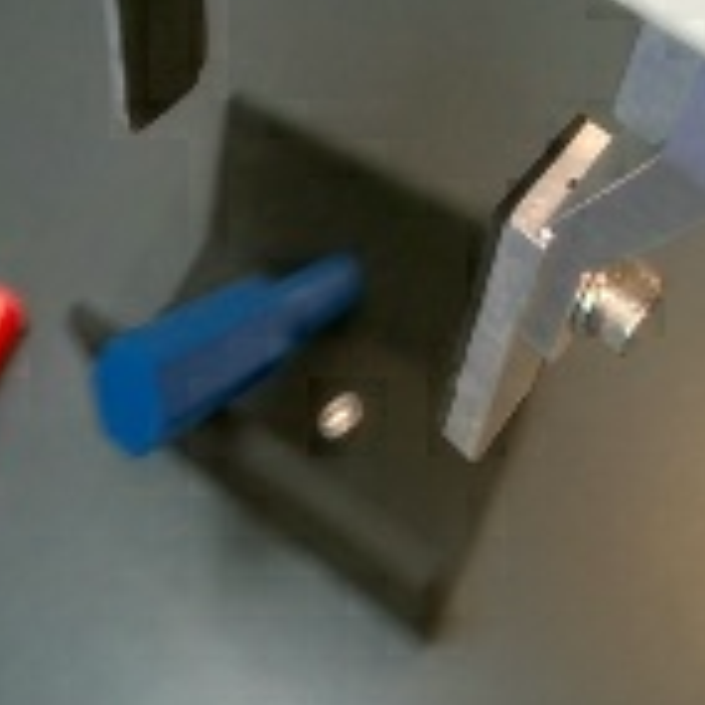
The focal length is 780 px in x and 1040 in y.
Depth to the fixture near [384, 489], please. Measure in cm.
24.1 centimeters.
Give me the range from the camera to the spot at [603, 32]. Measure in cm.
30.9 centimeters.
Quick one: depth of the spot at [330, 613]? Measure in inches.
9.3 inches.
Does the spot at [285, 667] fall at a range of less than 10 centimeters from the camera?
Nope.
